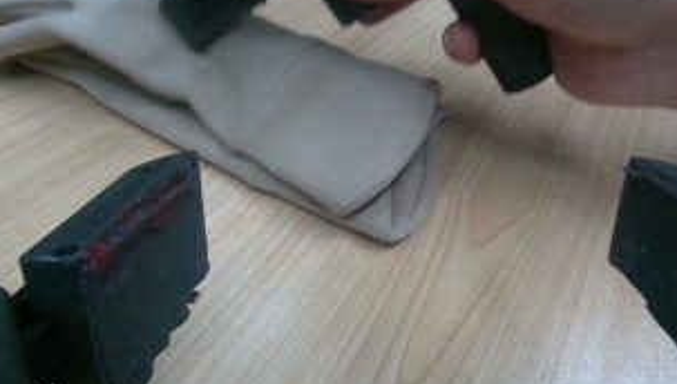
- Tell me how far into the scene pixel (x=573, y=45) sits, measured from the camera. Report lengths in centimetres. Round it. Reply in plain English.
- I'd estimate 15 cm.
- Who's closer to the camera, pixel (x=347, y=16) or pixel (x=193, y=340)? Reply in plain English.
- Pixel (x=193, y=340) is nearer.
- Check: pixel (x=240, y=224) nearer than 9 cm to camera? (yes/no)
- No
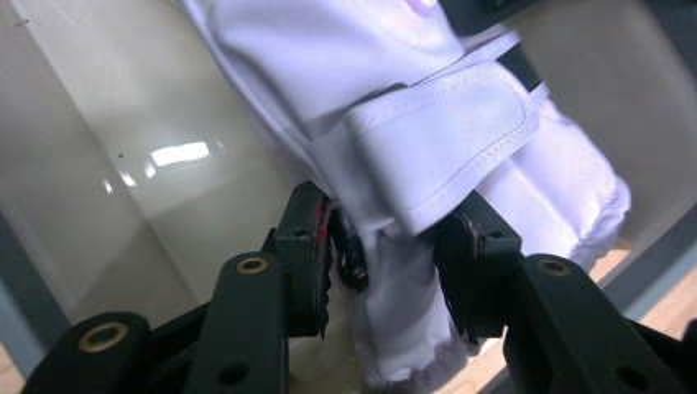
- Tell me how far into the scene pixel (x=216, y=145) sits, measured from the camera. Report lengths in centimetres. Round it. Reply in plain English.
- I'd estimate 16 cm.
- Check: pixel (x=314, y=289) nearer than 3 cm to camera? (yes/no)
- No
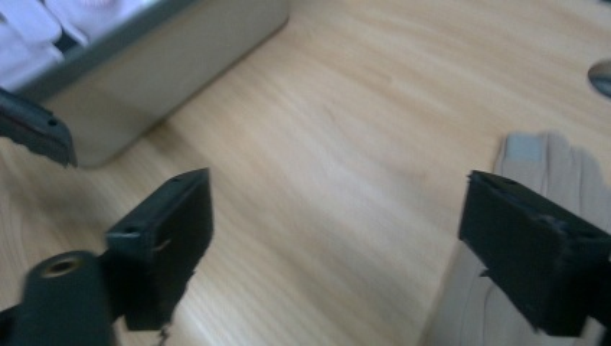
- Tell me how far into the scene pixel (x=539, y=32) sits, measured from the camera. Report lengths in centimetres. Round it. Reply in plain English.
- I'd estimate 27 cm.
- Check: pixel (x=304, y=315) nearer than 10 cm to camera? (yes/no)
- No
